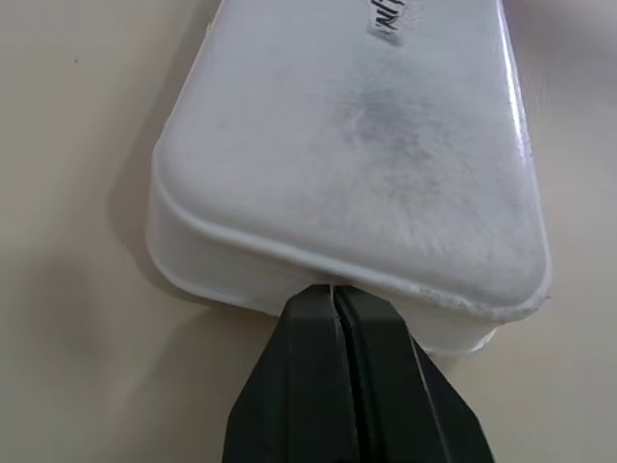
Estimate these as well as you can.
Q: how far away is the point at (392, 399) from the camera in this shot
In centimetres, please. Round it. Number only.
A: 6
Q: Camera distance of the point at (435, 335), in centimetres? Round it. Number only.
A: 11
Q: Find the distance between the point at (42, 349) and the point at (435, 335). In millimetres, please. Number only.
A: 75
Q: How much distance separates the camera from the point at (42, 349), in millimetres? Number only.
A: 93
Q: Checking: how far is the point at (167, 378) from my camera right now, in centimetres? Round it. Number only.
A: 10
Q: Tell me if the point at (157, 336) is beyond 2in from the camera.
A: yes
